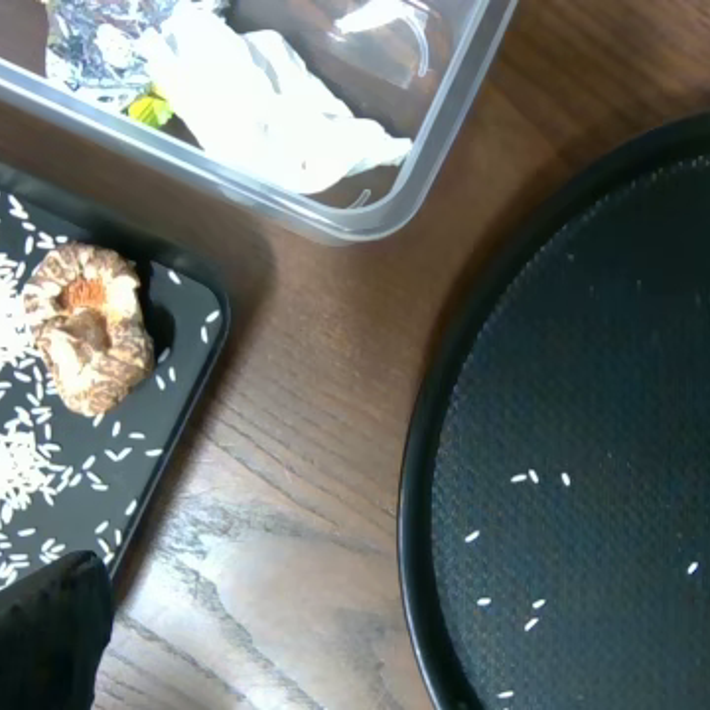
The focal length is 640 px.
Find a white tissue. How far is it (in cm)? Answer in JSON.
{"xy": [277, 129], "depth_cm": 24.5}
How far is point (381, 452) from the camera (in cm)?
27.5
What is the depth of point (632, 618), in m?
0.285
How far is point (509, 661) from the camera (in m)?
0.278
